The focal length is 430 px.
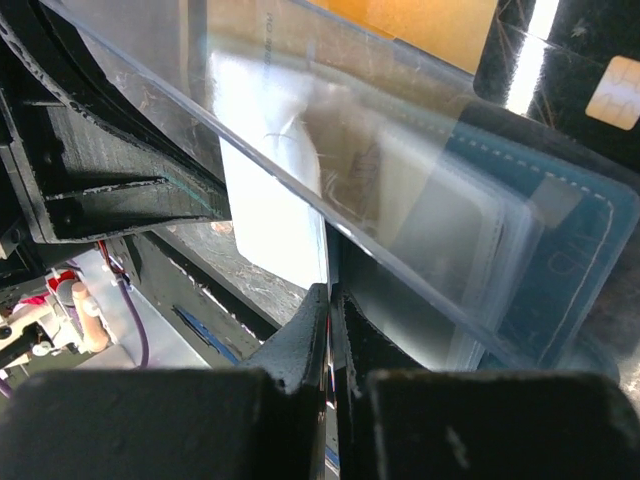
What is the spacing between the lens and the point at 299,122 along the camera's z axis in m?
0.150

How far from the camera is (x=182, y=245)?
1.064 feet

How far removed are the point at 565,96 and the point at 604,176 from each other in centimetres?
2.0

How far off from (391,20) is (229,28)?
76 millimetres

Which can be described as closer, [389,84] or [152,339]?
[389,84]

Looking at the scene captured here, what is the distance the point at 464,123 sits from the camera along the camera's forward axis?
109 millimetres

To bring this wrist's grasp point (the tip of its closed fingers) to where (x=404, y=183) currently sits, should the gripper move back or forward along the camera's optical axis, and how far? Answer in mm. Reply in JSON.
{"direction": "back", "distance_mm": 23}

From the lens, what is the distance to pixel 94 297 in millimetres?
803

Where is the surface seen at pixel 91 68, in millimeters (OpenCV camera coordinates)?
(-97, -73, 187)

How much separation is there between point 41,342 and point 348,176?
145.3 centimetres

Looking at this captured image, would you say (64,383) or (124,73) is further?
(124,73)

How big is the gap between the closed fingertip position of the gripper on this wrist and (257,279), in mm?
108

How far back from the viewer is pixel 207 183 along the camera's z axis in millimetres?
203

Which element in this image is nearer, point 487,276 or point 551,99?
point 551,99

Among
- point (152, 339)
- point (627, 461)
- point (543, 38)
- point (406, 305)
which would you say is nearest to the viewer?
point (627, 461)

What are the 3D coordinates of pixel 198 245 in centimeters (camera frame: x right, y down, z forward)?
(-8.2, 0.4, 29.6)

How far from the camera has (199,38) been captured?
177 mm

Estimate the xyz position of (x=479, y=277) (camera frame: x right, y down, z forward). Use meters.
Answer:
(0.045, 0.011, 0.120)

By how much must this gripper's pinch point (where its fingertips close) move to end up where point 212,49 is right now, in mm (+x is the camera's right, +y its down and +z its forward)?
(-47, -94, 24)

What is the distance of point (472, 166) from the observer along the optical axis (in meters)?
0.110

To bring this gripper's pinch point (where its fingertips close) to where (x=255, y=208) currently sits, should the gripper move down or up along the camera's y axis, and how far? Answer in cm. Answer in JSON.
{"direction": "up", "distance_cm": 3.1}

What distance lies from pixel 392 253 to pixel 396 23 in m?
0.067

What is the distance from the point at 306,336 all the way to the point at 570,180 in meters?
0.068

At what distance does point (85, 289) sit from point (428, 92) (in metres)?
0.871

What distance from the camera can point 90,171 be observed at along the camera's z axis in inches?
7.50

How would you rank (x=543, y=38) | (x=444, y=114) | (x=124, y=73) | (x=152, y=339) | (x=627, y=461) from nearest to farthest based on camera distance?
(x=627, y=461)
(x=543, y=38)
(x=444, y=114)
(x=124, y=73)
(x=152, y=339)

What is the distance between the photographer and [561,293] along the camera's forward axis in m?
0.107
